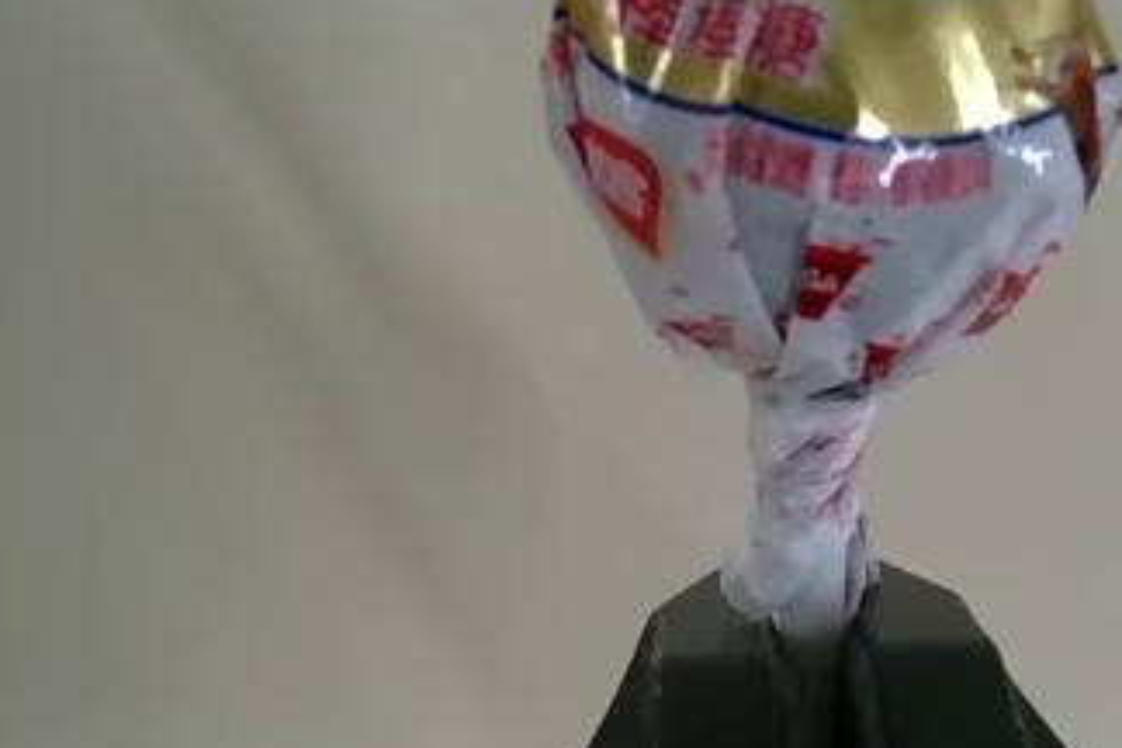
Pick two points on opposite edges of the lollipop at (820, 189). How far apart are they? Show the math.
Physical size ≈ 3.1 cm
Edges: (623, 270), (1120, 67)
Size in the image = √((1120 - 623)² + (270 - 67)²) = 537 px
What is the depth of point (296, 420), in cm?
15.4
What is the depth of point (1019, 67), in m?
0.075
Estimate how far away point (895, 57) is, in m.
0.072
